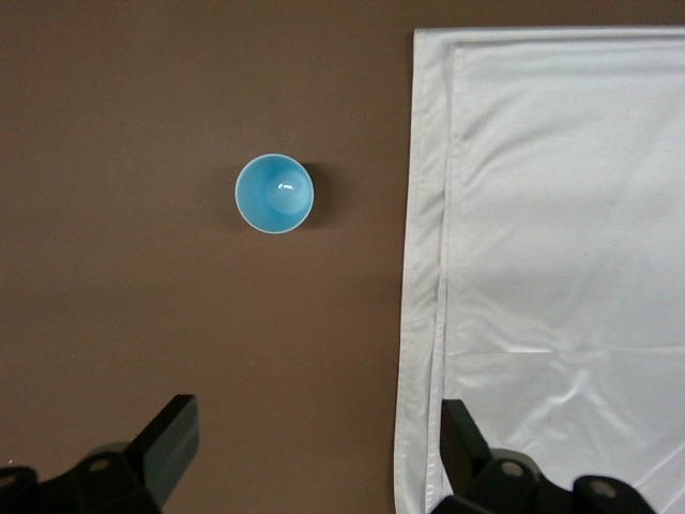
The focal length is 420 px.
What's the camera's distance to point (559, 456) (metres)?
about 0.532 m
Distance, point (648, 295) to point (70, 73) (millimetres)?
about 716 mm
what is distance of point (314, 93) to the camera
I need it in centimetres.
about 46.0 cm
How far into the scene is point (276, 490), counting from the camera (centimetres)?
about 55.1 cm
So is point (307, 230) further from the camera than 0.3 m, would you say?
yep
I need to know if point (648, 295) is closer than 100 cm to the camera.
yep
